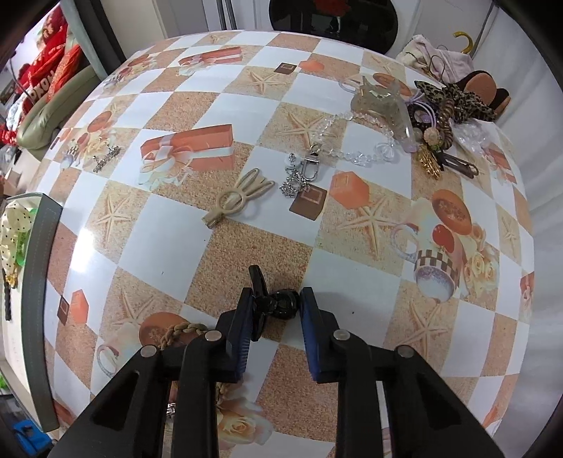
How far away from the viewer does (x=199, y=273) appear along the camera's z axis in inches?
5.26

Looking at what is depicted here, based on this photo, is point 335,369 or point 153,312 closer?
point 335,369

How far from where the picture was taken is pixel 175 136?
168 mm

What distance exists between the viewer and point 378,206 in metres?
0.145

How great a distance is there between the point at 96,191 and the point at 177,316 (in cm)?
15.3

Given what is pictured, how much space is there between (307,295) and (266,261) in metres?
0.036

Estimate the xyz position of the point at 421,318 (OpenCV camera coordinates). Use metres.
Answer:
(0.104, 0.055, 0.122)

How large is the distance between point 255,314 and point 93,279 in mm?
144

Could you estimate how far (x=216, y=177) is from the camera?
153 millimetres

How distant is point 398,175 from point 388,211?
3.8 cm

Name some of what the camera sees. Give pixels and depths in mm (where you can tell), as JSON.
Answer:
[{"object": "beige rabbit-shaped clip", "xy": [239, 201], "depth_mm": 147}, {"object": "clear bead chain", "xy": [352, 148]}, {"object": "leopard bow", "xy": [454, 99]}, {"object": "silver keychain", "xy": [303, 173], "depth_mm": 153}]

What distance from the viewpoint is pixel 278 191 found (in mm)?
149

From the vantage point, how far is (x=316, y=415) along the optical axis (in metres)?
0.106

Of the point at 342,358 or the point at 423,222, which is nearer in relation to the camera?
the point at 342,358

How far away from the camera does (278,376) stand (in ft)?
0.378

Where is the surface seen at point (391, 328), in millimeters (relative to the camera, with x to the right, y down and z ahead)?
(77, 58, 122)

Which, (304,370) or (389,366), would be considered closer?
(389,366)

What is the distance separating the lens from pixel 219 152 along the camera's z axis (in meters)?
0.160
